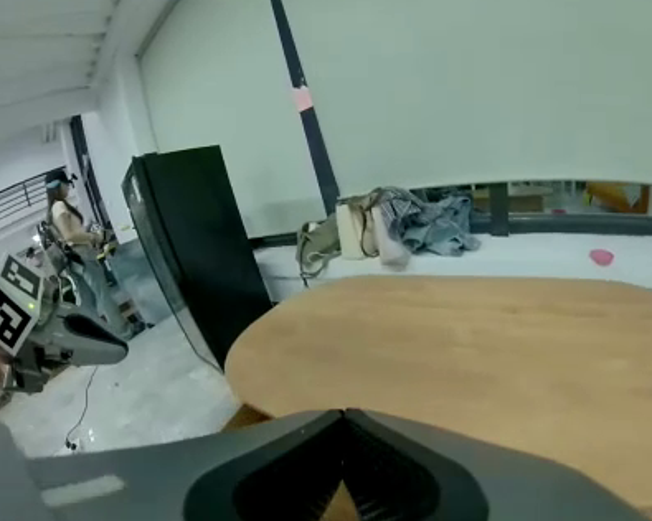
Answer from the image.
1. Is the point at [355, 218] in excess of 70in from the lens?
No
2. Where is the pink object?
The pink object is on the white ledge beyond the wooden tabletop.
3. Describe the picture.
A gripper faces a light wooden tabletop in a bright room, with a pile of clothes and bags on a white ledge, a tall black cabinet-like object, and a person standing near robotic equipment on the left.
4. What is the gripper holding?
The gripper isn't holding anything.
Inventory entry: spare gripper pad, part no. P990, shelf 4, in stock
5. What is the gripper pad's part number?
P990
6. How far does the point at [496, 421] lie from the point of view of this shot?
Relative to the camera, the point at [496, 421] sits at a depth of 8.3in.
7. What's the distance to the point at [395, 262] from the camera position?
The point at [395, 262] appears at a camera distance of 36.7in.
8. What is the depth value of the point at [337, 327]?
In camera coordinates, the point at [337, 327] has a depth of 19.6in.
